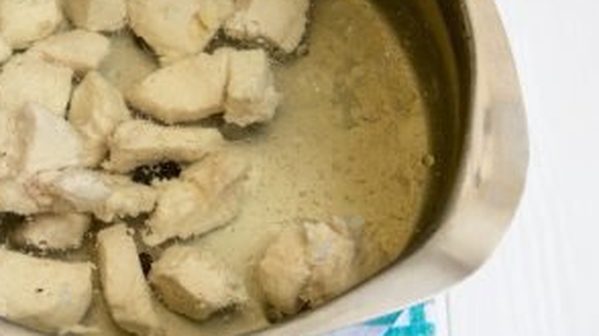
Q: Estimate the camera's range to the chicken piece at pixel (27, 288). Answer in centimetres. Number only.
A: 44.2
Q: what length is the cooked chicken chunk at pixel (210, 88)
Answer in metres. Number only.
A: 0.038
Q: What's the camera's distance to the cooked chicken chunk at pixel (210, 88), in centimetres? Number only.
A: 47.9
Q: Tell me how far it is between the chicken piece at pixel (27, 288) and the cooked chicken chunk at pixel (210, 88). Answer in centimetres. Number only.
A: 7.6
